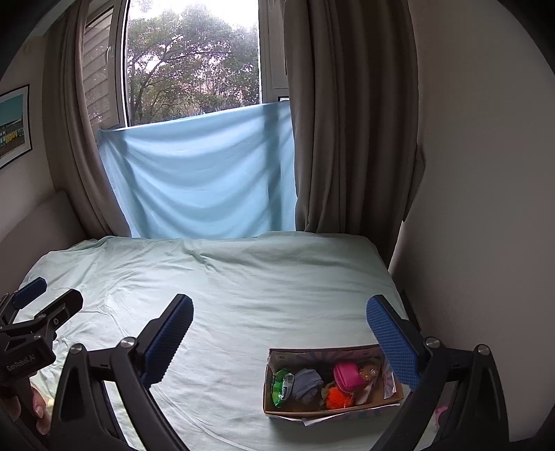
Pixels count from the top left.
| more remote of the pale green bed sheet at (242,295) and pixel (134,126) | pixel (134,126) |
| farther target (pixel (184,362), pixel (394,291)) | pixel (394,291) |
| pixel (389,350) camera distance | 8.4 centimetres |
| camera range to pixel (339,348) | 46.5 centimetres |
| pixel (127,115) → pixel (245,172) length | 87.4 centimetres |
| line length the pale green bed sheet at (242,295) to pixel (394,291) | 57.3 centimetres |
| pixel (127,115) distance to camera | 89.5 centimetres |
